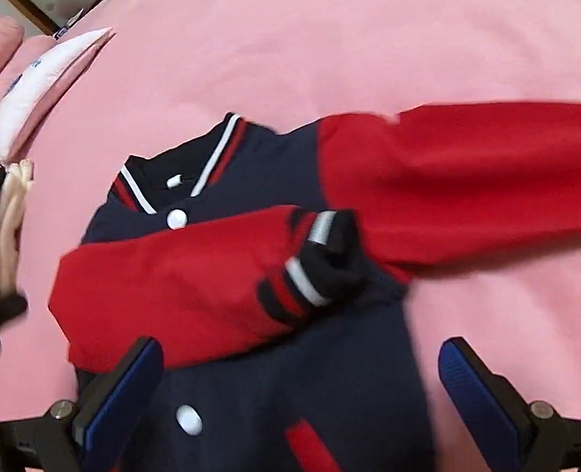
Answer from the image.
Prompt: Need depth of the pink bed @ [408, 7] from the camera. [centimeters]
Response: 24.5 centimeters

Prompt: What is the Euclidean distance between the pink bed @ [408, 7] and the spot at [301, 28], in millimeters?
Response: 113 millimeters

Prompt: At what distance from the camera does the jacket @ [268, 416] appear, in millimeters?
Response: 168 millimeters

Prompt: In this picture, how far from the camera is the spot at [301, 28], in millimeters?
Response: 294 millimeters

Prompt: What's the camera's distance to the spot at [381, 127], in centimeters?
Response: 20.4 centimeters

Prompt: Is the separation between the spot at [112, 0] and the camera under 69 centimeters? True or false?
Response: false

